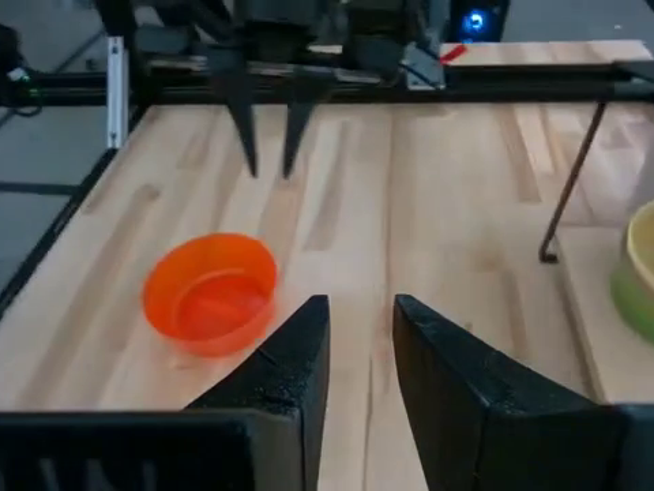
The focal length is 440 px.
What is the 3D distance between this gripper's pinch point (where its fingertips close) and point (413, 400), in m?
0.024

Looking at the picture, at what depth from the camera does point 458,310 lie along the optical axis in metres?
0.397

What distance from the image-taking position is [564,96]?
60.7cm

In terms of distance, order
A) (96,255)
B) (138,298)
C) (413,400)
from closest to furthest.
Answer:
(413,400), (138,298), (96,255)

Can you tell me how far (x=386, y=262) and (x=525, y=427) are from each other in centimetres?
39.0

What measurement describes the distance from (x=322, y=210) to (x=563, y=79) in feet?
1.353

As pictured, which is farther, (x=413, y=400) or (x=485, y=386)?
(x=413, y=400)

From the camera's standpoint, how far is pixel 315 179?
53.9 centimetres

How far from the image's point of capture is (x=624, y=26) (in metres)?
2.735

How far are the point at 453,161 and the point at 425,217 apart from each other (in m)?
0.106

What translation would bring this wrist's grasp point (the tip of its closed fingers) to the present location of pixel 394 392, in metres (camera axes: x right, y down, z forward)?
(0.042, 0.097, 0.242)

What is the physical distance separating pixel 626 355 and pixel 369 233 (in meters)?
0.248

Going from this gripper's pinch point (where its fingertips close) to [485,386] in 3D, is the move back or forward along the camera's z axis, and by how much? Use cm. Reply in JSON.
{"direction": "back", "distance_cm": 4.5}

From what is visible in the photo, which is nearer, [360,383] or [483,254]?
[360,383]

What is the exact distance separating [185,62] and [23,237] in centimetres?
33.8

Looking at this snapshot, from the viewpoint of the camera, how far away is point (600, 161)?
1.708ft

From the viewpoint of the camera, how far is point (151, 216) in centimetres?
51.4

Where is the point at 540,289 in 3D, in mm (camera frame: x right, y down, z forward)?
(196, 41, 404)

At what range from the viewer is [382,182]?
0.525 metres

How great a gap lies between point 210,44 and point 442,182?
0.315 metres

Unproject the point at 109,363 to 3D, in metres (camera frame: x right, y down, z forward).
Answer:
(-0.190, 0.103, 0.387)

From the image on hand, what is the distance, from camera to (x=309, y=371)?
0.224ft

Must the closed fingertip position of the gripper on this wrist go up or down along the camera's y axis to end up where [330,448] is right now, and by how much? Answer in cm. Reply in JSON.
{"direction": "down", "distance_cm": 13.1}

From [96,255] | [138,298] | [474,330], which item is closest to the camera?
[474,330]

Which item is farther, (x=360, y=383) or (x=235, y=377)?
(x=360, y=383)

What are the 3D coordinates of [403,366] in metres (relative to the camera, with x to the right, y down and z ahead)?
(0.017, 0.026, 0.096)

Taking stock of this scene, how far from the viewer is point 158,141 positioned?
24.37 inches
